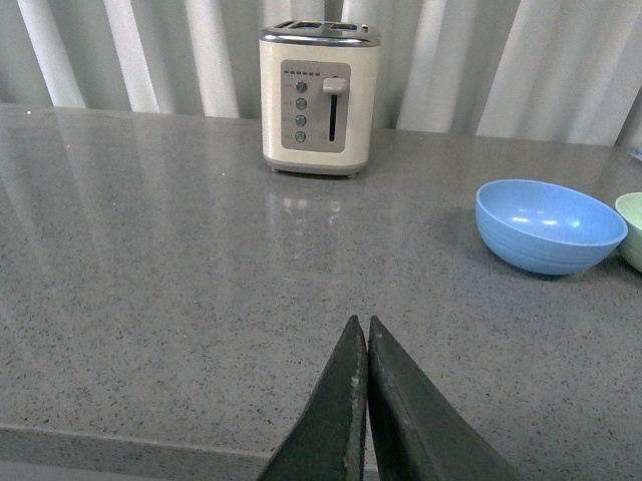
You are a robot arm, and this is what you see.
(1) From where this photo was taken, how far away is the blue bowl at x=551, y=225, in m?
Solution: About 0.436 metres from the camera.
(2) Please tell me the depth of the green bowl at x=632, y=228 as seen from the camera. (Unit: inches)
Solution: Maybe 14.5 inches.
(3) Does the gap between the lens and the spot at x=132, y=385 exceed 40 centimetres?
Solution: No.
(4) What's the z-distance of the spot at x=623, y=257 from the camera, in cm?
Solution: About 39.9 centimetres.
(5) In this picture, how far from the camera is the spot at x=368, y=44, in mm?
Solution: About 468 millimetres from the camera.
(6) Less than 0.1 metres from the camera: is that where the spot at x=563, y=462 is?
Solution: No.
